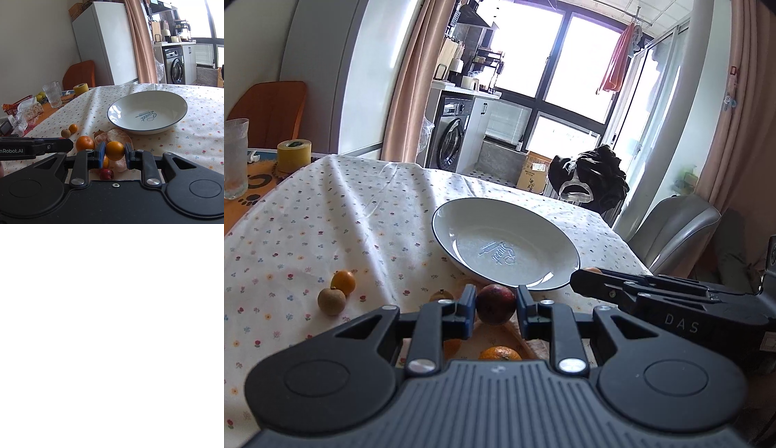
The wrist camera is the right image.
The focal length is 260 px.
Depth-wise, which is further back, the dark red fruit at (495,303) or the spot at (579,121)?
The spot at (579,121).
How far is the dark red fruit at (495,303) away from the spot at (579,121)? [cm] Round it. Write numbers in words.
Two hundred eighty-eight centimetres.
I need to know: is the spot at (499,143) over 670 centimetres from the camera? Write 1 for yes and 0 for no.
0
